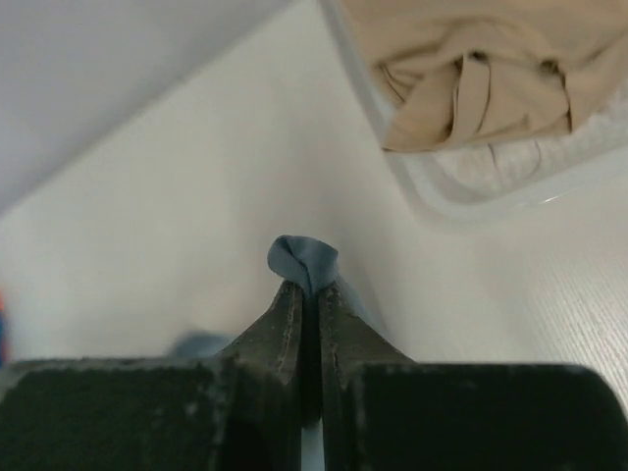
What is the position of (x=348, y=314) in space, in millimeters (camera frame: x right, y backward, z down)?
(9, -106, 20)

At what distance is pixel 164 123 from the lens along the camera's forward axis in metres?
0.559

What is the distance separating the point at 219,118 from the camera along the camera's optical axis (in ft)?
1.716

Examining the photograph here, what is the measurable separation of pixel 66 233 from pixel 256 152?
0.320 m

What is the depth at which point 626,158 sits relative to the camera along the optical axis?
33.9 centimetres

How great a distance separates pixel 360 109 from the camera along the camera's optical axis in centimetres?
44.8

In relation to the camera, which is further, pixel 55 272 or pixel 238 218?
pixel 55 272

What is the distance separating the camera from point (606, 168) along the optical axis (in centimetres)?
34.7

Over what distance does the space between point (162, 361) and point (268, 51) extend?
1.743 ft

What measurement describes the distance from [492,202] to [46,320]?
0.600 m

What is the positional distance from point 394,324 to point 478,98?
0.213 metres

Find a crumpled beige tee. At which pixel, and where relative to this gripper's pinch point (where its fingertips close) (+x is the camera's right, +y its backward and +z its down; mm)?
[502,69], offset (136, -151, -137)

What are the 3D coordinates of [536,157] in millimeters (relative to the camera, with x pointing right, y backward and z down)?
(170, -321, -60)

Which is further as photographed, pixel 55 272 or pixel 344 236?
pixel 55 272

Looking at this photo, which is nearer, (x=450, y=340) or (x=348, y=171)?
(x=450, y=340)

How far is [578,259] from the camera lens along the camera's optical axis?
1.147 ft

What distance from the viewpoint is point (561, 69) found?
311 millimetres

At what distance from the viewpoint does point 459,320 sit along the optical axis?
14.92 inches
